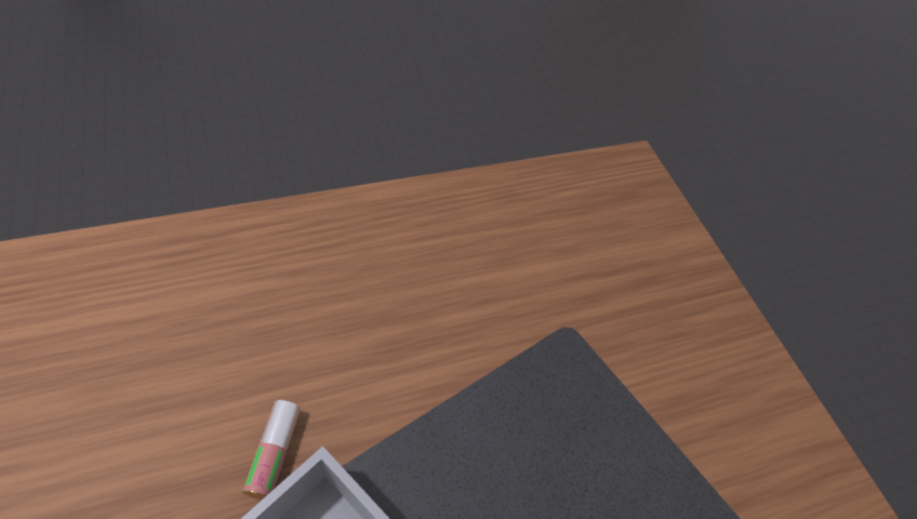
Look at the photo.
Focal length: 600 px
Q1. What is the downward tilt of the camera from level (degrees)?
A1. 54°

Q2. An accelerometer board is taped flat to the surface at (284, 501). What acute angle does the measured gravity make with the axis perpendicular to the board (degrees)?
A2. 90°

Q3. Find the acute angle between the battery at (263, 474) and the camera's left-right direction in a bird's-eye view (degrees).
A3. 81°

